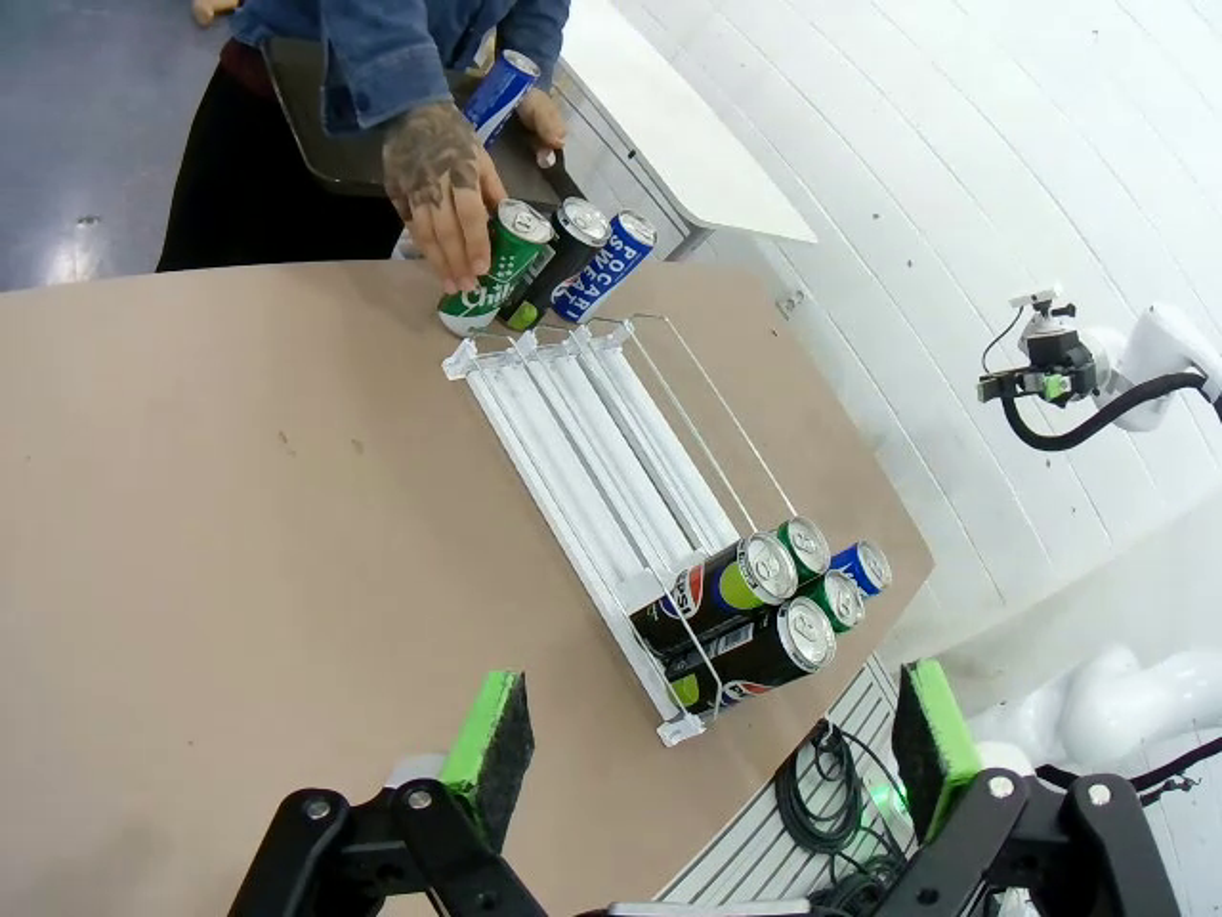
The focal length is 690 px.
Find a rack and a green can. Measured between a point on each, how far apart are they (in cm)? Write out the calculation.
Rack: at (631, 507), depth ≈ 63.7 cm
Green can: at (799, 533), depth ≈ 53.7 cm
Gap in the image plane ≈ 13.2 cm
Depth gap = 63.7 − 53.7 = 10.0 cm
Straight-line distance = √(gap in the image plane² + depth gap²) = √(13.2² + 10.0²) = 16.6 cm
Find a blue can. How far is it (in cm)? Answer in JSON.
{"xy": [863, 562], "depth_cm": 58.2}
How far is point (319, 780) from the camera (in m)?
0.360
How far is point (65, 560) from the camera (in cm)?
31.9
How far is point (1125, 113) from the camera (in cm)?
129.2
